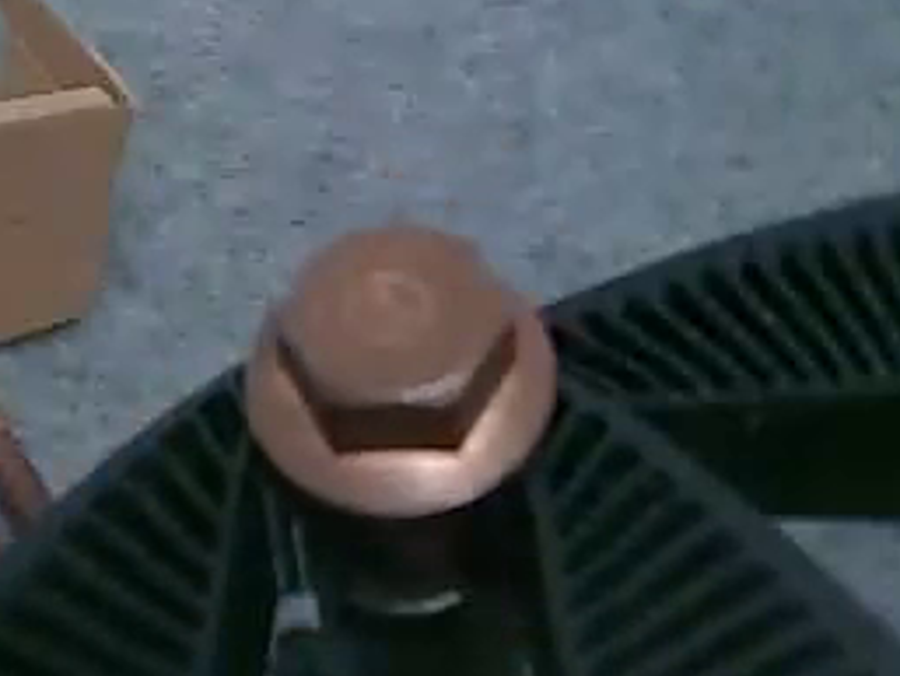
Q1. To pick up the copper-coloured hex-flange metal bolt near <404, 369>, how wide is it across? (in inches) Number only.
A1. 0.8

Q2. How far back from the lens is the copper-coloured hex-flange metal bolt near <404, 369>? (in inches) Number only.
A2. 4.4

